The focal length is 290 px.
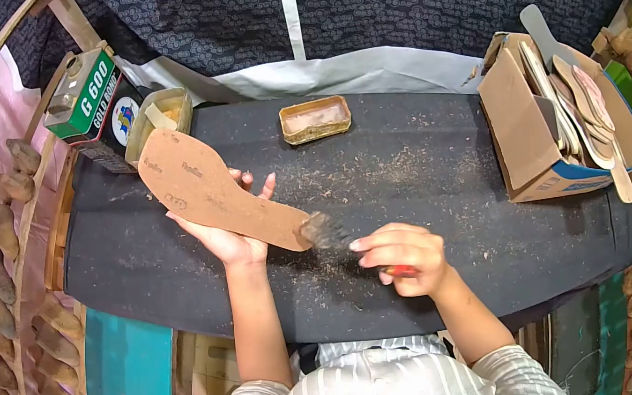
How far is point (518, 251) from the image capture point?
0.43m

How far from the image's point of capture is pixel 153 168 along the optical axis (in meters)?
0.30

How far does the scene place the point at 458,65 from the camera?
0.69m

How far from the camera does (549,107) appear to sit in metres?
0.29

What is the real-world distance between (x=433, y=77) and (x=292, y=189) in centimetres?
56.2

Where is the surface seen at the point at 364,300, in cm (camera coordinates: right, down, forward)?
(7.6, 16.3, 43.4)

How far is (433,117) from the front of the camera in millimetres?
539

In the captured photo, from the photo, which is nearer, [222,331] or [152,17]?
[222,331]

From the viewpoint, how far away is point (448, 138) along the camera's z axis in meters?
0.54

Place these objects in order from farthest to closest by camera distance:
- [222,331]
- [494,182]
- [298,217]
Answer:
[494,182] → [222,331] → [298,217]

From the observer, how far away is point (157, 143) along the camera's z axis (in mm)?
299

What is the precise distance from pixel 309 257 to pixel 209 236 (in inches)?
7.89

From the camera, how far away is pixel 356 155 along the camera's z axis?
544 millimetres

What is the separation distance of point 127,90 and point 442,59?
2.605 feet

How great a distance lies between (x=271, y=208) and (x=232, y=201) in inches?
1.88

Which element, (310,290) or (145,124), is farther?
(145,124)

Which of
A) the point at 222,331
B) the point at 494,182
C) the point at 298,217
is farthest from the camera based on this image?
the point at 494,182

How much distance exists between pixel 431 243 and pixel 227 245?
22.0 cm

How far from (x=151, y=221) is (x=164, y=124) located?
0.22m

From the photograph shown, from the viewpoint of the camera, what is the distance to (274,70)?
27.66 inches

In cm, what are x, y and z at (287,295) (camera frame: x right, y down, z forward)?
(-4.7, 15.9, 44.9)

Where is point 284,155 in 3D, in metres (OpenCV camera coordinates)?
(-0.060, -0.080, 0.557)

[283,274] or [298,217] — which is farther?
[283,274]
